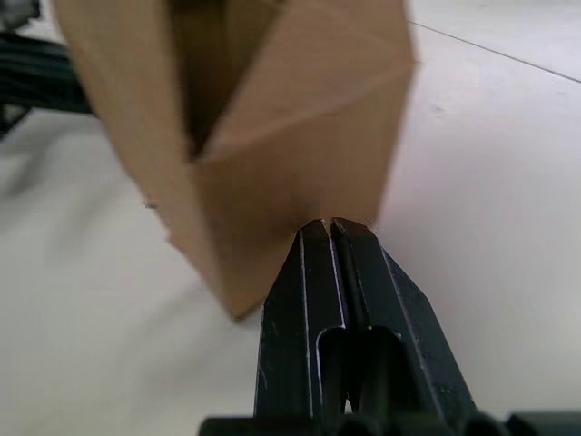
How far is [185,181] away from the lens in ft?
0.220

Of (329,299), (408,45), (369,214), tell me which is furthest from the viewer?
(369,214)

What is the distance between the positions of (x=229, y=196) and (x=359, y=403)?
4.5 centimetres

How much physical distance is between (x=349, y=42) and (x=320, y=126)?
0.79 inches

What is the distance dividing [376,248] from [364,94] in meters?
0.035

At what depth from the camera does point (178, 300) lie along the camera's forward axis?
0.381 ft

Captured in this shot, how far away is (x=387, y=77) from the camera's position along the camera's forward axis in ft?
0.274

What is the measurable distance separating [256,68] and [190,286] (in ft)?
0.254

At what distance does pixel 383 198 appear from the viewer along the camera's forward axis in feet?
0.400

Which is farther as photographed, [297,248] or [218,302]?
[218,302]

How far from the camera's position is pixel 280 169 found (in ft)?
0.241

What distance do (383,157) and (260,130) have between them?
0.050 m

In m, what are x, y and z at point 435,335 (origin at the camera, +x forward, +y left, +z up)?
(0.060, -0.024, -0.020)

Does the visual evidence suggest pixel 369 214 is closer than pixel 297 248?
No

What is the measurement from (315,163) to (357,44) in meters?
0.028

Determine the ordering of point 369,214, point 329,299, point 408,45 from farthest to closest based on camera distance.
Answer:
point 369,214
point 408,45
point 329,299

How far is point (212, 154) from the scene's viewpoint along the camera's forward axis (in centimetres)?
6.3

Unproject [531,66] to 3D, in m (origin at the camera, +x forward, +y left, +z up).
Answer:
(0.203, -0.137, 0.086)

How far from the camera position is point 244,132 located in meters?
0.065

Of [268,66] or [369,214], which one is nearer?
[268,66]

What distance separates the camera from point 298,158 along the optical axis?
0.248 ft

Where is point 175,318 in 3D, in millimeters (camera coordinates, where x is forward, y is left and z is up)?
(112, 37, -32)

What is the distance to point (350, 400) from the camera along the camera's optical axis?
0.066 m
